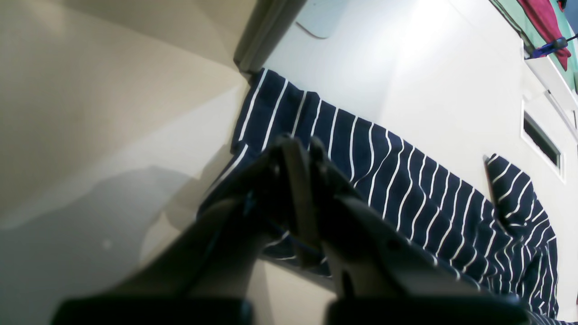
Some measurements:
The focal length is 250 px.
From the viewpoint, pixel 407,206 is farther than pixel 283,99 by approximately 44 millimetres.
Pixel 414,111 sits 353 millimetres from the camera.
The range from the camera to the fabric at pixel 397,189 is 311 millimetres.
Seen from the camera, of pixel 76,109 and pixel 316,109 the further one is pixel 316,109.
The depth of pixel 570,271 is 447 millimetres.
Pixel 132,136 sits 211 millimetres from the camera.
